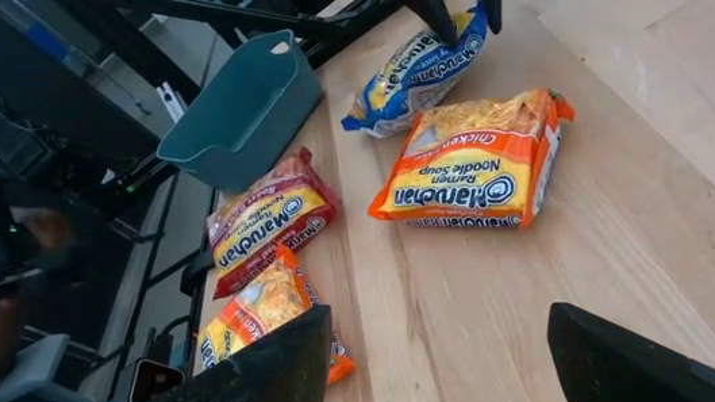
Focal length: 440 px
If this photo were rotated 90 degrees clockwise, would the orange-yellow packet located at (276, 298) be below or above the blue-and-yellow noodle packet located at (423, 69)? above
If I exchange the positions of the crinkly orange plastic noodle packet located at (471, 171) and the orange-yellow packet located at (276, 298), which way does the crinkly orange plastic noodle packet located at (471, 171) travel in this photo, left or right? left
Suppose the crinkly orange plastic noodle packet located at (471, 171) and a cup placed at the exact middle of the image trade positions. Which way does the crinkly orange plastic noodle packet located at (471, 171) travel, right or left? left
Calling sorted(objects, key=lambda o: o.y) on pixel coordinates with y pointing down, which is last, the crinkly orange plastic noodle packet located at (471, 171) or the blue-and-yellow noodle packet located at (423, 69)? the crinkly orange plastic noodle packet
